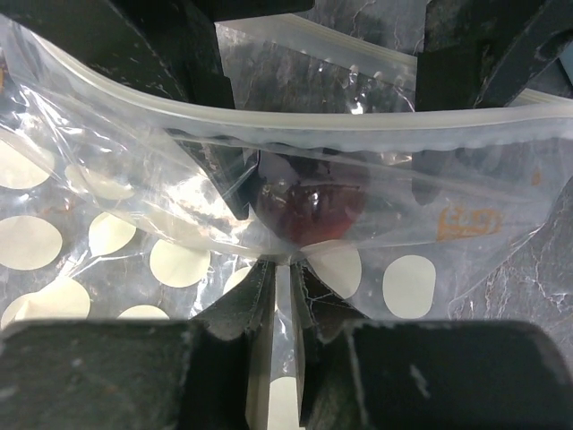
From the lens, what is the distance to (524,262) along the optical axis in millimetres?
171

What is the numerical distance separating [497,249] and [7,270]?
251 mm

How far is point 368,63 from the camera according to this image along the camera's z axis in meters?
0.164

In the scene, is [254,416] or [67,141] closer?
[254,416]

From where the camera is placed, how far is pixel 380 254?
0.172m

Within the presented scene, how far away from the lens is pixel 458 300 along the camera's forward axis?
174 millimetres

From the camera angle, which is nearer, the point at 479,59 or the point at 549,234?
the point at 479,59

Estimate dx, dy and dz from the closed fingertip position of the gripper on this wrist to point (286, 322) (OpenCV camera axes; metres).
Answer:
(0.002, 0.036, 0.025)

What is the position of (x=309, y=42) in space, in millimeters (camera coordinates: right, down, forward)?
(11, -82, 164)

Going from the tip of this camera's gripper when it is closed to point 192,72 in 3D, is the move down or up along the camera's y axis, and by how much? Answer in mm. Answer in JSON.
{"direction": "up", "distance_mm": 57}

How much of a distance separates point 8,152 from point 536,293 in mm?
273

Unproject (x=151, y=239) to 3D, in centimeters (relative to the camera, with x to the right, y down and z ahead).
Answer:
(-6.9, 1.2, 17.7)

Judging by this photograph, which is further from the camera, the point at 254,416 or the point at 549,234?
the point at 549,234

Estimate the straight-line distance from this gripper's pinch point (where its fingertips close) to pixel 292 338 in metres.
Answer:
0.052

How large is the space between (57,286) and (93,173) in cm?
6.3

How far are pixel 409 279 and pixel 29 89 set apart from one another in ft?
0.676

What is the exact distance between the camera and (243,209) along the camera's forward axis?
5.80 inches

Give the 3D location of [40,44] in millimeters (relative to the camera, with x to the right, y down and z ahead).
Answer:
(-115, -81, 162)

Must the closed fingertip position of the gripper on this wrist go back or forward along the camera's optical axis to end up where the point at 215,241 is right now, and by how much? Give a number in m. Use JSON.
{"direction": "forward", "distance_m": 0.024}

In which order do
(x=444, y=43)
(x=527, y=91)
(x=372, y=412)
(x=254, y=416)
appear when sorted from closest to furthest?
(x=372, y=412), (x=254, y=416), (x=444, y=43), (x=527, y=91)

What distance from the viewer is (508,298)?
0.567 ft

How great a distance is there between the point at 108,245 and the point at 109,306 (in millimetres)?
32

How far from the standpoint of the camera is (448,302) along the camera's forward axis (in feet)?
0.570

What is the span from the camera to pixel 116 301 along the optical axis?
0.181 m

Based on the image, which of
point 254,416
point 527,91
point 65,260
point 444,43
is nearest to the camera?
point 254,416

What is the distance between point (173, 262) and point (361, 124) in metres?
0.130

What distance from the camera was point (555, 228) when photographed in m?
0.168
